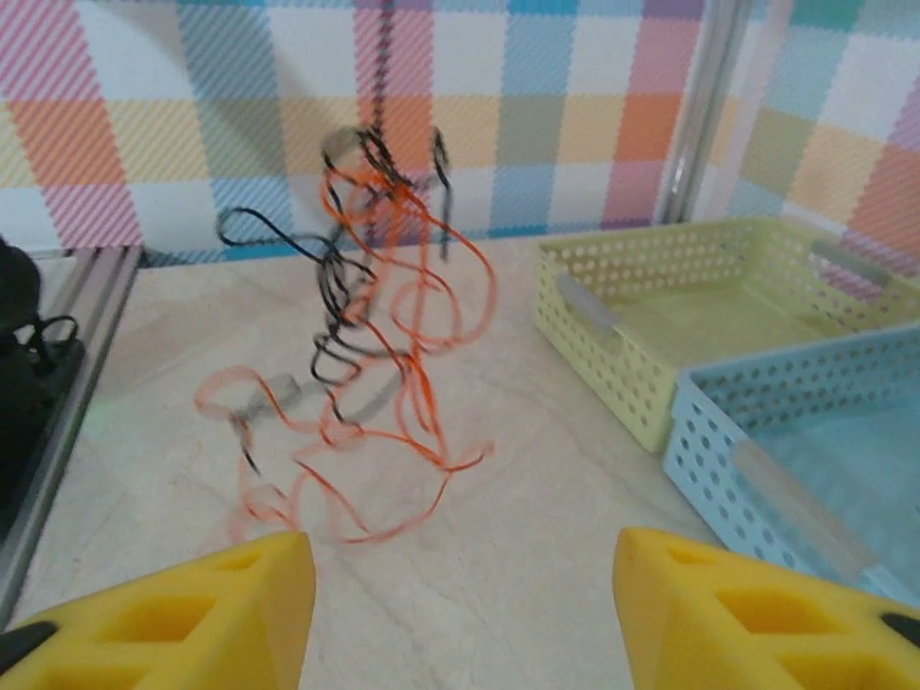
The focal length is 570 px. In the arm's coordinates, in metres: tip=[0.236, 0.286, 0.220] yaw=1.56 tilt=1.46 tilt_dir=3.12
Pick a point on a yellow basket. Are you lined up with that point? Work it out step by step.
Yellow basket: pixel (604, 338)
Going straight down, the gripper lands: below the image
Gap right in the image ≈ 0.120 m
Gap up in the image ≈ 0.302 m
Image right, in the arm's axes = (cos(yaw), sin(yaw)) = (cos(1.56), sin(1.56)) = (0.011, 1.000)
Image up, in the arm's axes = (-sin(yaw), cos(yaw)) = (-1.000, 0.011)
Move = gap right × image right + gap up × image up = 0.120 × (0.011, 1.000) + 0.302 × (-1.000, 0.011) = (-0.301, 0.123) m
New position = tip + move = (0.236, 0.286) + (-0.301, 0.123) = (-0.065, 0.409) m
Length of the move = √((-0.301)² + 0.123²) = 0.325 m
Lined up (within 0.02 m)? 0.325 ≥ 0.02, so no
